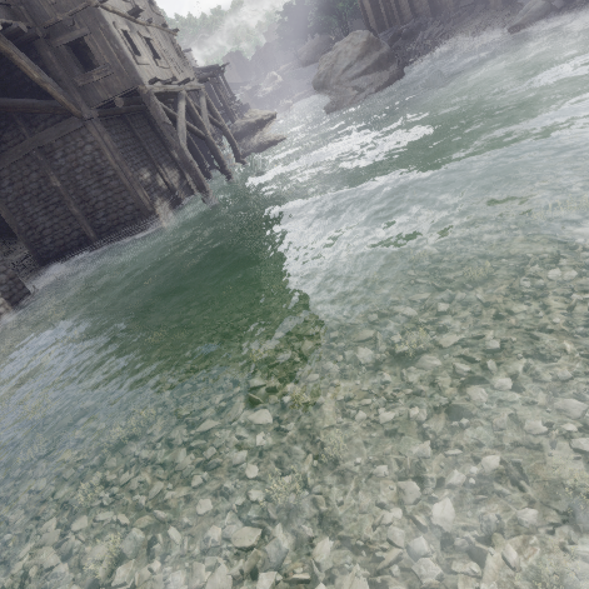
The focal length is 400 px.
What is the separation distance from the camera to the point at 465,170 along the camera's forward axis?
7.85 meters

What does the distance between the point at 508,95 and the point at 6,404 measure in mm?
13799

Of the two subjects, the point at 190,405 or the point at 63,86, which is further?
the point at 63,86

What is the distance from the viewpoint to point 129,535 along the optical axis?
3794 millimetres

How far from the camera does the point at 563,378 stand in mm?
3294

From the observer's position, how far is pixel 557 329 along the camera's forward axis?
372 cm

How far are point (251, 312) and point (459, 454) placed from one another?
4.15m

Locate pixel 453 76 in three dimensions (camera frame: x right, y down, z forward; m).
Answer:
(6.70, -9.18, 16.07)

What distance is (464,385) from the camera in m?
3.66

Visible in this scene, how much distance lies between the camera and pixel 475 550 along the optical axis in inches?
103

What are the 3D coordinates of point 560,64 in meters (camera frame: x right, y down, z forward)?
(7.39, -6.39, 10.46)

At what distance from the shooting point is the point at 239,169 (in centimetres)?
2055

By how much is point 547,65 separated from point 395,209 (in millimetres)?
7817

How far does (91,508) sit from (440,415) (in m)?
3.68

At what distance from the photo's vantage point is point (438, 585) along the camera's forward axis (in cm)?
255

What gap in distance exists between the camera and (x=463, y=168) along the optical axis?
7.86 meters

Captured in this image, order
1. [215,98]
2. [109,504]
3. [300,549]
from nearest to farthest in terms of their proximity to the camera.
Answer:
1. [300,549]
2. [109,504]
3. [215,98]

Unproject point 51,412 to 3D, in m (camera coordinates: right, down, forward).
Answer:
(-3.77, 1.80, 6.49)

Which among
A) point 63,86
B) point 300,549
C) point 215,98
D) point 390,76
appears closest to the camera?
point 300,549

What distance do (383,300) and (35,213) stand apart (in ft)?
51.0

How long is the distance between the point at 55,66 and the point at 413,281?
14.5 meters

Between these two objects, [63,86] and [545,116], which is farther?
[63,86]

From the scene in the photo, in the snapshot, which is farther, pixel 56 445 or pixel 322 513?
pixel 56 445
